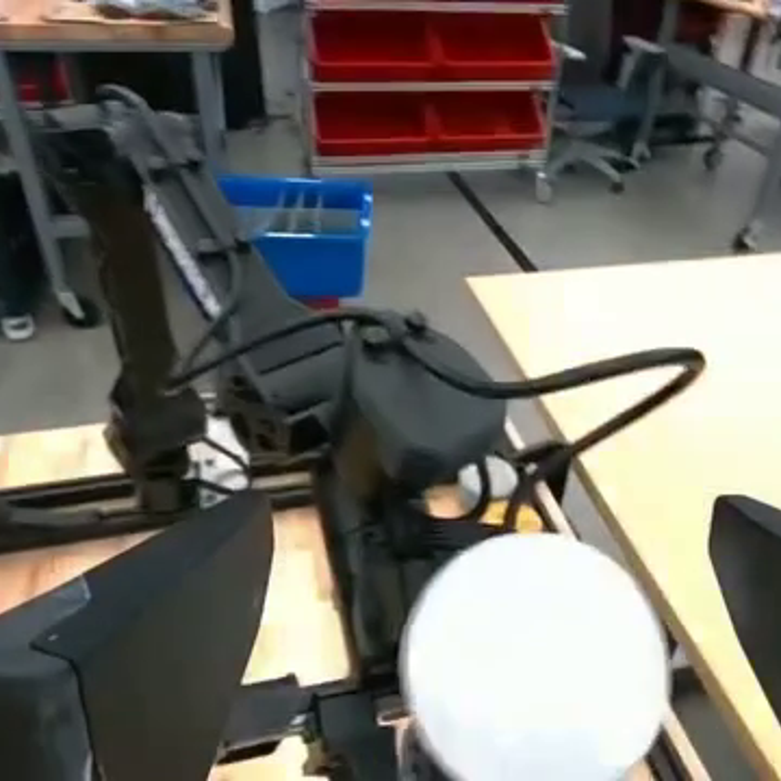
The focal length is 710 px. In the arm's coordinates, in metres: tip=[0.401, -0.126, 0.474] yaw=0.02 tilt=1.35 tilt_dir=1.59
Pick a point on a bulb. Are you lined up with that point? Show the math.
Bulb: pixel (534, 630)
Going straight down, the gripper lands: below the picture
Gap right in the picture ≈ 0.015 m
Gap up in the picture ≈ 0.022 m
Picture right, in the arm's axes = (cos(yaw), sin(yaw)) = (cos(0.02), sin(0.02)) = (1.000, 0.020)
Picture up, in the arm's axes = (-sin(yaw), cos(yaw)) = (-0.020, 1.000)
Move = gap right * picture right + gap up * picture up = 0.015 * (1.000, 0.020) + 0.022 * (-0.020, 1.000) = (0.015, 0.022) m
Target = tip + move = (0.401, -0.126) + (0.015, 0.022) = (0.416, -0.104) m
Length of the move = sqrt(0.015^2 + 0.022^2) = 0.027 m
Lined up (within 0.02 m)? 0.027 >= 0.02, so no
